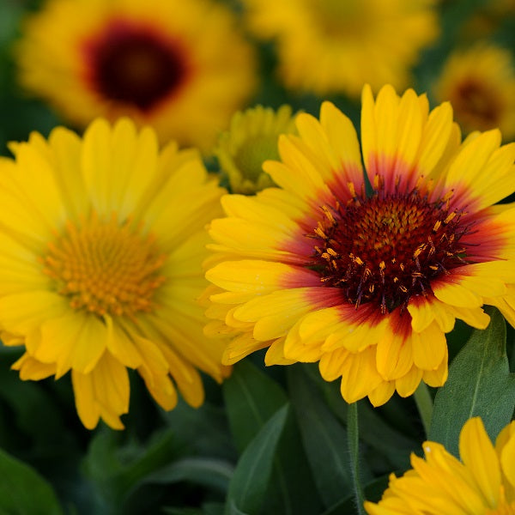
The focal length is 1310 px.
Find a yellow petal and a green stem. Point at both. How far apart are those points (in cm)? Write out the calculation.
Yellow petal: at (481, 459), depth ≈ 22.3 cm
Green stem: at (424, 405), depth ≈ 25.8 cm
Gap in the image plane ≈ 0.7 cm
Depth gap = 25.8 − 22.3 = 3.5 cm
Straight-line distance = √(gap in the image plane² + depth gap²) = √(0.7² + 3.5²) = 3.6 cm
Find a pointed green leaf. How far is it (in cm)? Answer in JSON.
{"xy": [320, 439], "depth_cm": 28.0}
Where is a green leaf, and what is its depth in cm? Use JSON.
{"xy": [249, 421], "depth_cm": 28.7}
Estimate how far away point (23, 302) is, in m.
0.284
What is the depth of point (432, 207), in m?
0.272
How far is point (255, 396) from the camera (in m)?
0.284
